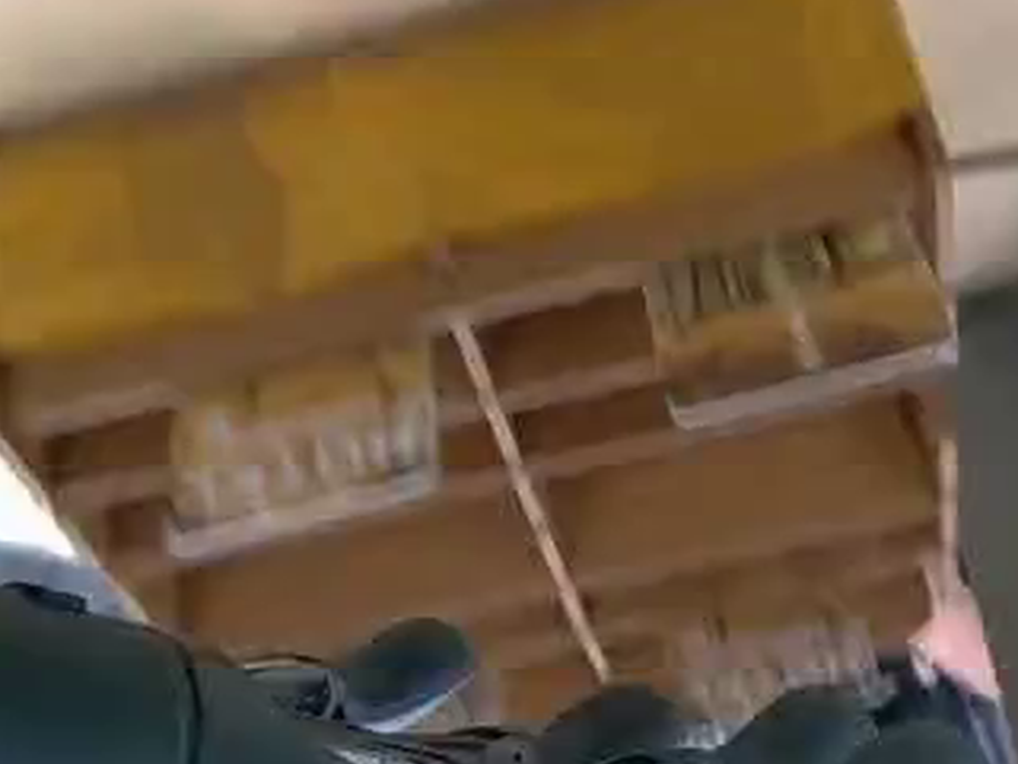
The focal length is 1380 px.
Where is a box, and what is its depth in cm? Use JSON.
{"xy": [459, 205], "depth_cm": 29.0}
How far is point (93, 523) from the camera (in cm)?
33.3
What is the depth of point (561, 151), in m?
0.290
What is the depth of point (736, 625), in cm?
37.2
